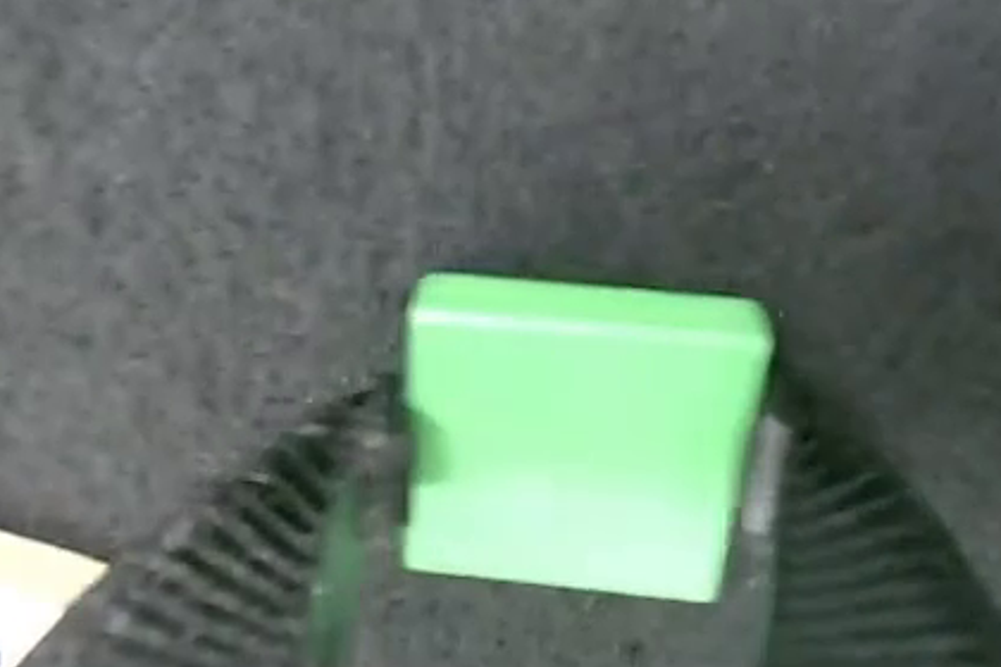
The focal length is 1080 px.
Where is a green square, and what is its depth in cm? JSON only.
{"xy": [585, 434], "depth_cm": 11.3}
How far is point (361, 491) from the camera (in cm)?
10.9
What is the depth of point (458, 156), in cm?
11.1
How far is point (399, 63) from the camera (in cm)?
10.7
